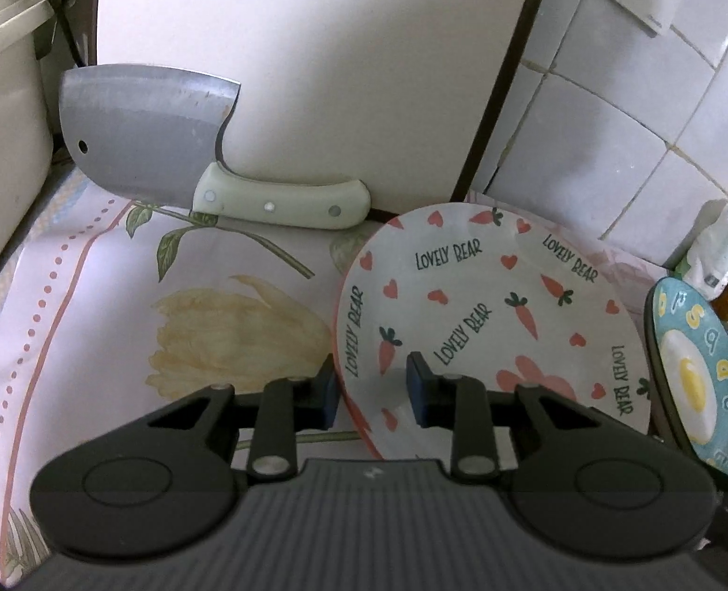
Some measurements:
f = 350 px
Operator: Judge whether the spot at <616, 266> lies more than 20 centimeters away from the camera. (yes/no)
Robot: Yes
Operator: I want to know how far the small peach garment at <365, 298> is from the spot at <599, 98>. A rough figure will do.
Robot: Not found
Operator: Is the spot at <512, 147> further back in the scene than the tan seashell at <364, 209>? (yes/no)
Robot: No tan seashell in view
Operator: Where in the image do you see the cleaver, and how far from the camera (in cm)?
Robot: <147, 138>, 17 centimeters
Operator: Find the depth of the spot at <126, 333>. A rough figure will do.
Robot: 15 centimeters
